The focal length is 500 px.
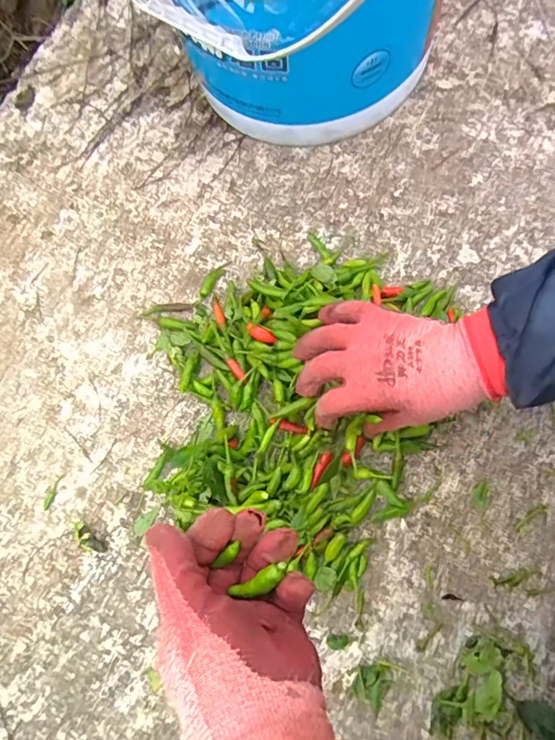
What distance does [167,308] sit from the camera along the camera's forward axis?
1.653 feet

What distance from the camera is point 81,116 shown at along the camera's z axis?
575 mm

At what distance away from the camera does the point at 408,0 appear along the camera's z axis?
16.98 inches

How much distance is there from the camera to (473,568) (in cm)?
42.7

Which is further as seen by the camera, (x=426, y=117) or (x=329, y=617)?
(x=426, y=117)

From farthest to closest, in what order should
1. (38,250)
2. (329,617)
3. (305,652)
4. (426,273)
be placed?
(38,250) > (426,273) > (329,617) > (305,652)

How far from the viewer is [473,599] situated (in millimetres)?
421

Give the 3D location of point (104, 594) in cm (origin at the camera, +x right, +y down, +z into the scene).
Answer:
(-15.8, 20.5, 46.0)

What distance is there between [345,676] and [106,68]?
26.72 inches

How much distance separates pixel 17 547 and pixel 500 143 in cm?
61.2

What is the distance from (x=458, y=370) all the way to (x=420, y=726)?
29.2 centimetres

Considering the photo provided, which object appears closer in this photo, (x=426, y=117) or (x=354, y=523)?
(x=354, y=523)

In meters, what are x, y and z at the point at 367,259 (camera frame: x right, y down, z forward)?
(0.088, -0.108, 0.492)

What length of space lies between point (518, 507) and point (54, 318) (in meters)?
0.483

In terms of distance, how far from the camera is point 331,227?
0.509 metres

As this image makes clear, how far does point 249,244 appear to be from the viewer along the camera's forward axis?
0.514m

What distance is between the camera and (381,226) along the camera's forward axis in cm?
50.3

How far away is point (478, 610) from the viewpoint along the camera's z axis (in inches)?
16.48

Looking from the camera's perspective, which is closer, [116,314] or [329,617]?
[329,617]

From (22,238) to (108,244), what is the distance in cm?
10.3

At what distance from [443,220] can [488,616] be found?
0.357 m

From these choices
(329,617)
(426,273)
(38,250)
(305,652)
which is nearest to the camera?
(305,652)

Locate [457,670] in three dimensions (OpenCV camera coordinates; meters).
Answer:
(0.147, 0.245, 0.411)
